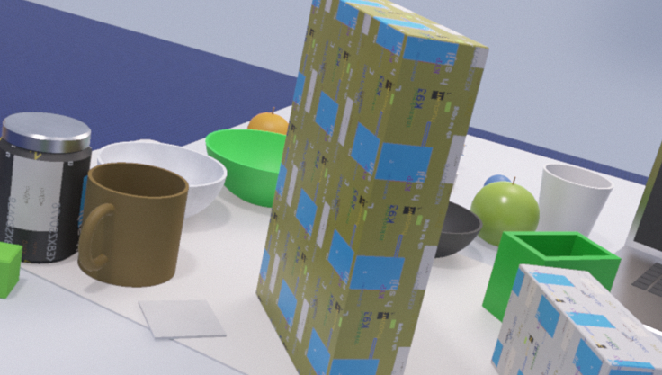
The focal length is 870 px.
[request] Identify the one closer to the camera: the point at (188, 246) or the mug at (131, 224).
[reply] the mug at (131, 224)
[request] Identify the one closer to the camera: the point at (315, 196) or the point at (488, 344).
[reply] the point at (315, 196)
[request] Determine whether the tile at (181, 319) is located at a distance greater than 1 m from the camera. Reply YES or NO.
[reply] NO
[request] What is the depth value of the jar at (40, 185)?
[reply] around 0.733 m
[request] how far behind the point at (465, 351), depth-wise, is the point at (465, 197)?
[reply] around 0.442 m
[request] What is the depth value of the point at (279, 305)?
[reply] around 0.731 m
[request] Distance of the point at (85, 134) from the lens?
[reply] around 0.753 m
